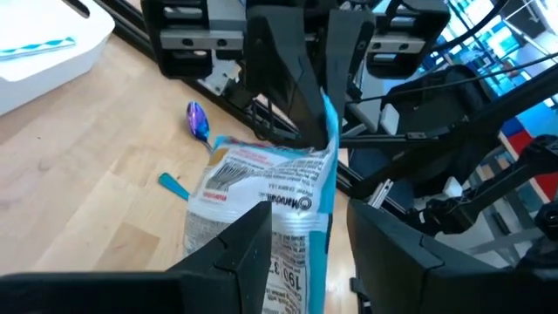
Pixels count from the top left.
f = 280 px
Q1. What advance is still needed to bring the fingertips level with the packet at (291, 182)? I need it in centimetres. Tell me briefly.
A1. About 1.6 cm along the axis.

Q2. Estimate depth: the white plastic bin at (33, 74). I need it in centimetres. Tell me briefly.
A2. Depth: 29.3 cm.

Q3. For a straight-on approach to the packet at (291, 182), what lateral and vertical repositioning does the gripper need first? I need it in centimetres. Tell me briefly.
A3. 0.6 cm left and 0.4 cm up, roughly.

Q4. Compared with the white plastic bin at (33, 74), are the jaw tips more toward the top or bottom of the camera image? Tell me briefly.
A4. The jaw tips are closer to the bottom edge than the white plastic bin at (33, 74).

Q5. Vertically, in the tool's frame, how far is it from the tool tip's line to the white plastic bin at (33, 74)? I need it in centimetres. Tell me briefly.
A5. 4.0 cm up.

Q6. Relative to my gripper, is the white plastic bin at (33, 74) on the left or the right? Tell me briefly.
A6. Left, as far as I can tell.

